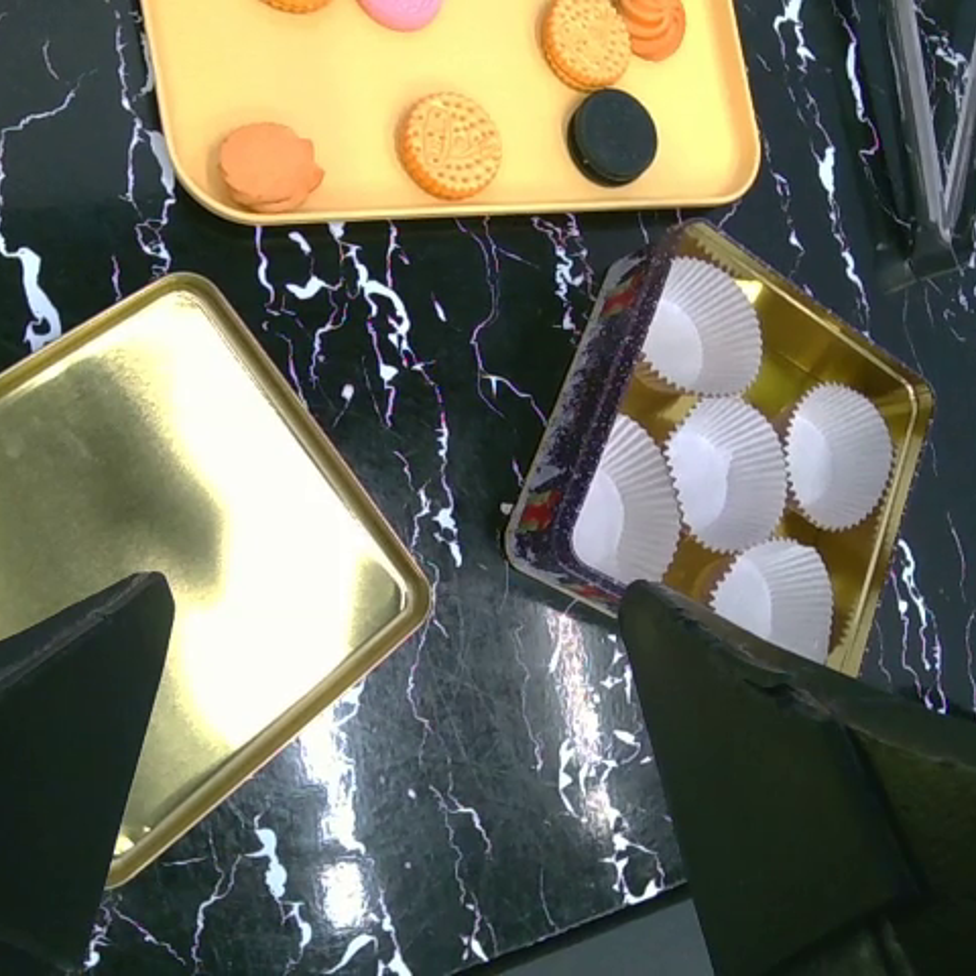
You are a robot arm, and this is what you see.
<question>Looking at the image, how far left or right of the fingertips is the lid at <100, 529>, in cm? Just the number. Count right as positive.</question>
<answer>-11.7</answer>
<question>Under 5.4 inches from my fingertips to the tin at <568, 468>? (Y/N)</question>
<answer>N</answer>
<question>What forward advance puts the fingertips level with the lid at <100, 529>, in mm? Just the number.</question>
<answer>105</answer>
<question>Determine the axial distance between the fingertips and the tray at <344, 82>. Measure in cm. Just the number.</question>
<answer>28.7</answer>
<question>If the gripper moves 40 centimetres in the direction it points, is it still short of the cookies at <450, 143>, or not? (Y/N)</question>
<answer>N</answer>
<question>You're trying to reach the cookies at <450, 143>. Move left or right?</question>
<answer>right</answer>
